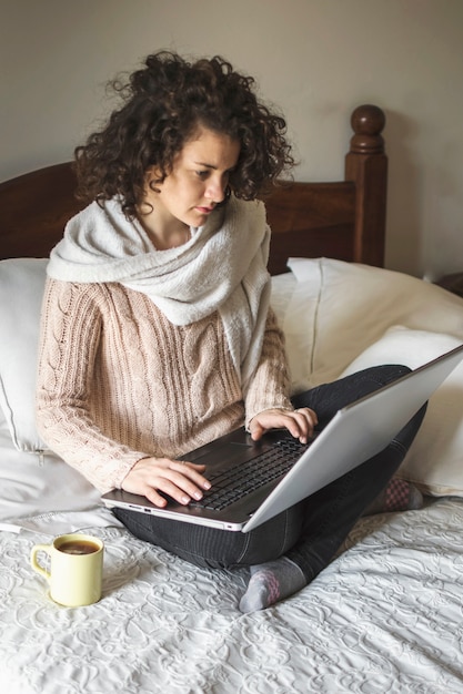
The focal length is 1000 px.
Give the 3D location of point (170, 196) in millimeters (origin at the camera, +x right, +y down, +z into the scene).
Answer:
(-96, -236, 1573)

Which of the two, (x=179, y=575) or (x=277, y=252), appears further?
(x=277, y=252)

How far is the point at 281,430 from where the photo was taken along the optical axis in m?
1.67

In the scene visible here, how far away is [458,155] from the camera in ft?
9.57

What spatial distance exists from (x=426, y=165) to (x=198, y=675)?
6.58 feet

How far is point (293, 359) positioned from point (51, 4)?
0.88 metres

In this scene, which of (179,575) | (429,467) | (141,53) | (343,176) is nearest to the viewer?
(179,575)

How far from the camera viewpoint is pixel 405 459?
1.84 metres

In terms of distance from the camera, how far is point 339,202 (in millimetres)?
2580

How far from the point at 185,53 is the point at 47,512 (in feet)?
3.81

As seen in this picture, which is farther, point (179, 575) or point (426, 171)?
point (426, 171)

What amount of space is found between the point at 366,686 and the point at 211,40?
1.62 m

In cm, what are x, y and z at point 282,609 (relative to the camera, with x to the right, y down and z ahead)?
(7, 36, 137)

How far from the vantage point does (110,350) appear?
1.59m

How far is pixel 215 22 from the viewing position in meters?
2.33

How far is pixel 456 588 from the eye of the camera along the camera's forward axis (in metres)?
1.42

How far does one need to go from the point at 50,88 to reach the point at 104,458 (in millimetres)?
940

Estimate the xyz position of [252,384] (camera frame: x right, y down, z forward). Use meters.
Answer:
(0.04, 0.06, 1.75)

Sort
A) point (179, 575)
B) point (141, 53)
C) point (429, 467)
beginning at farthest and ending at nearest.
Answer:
1. point (141, 53)
2. point (429, 467)
3. point (179, 575)

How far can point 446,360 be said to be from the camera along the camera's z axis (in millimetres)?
1475

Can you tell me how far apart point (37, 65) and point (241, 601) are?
1.19 metres

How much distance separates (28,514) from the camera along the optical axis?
63.2 inches

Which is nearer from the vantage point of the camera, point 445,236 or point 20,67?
point 20,67
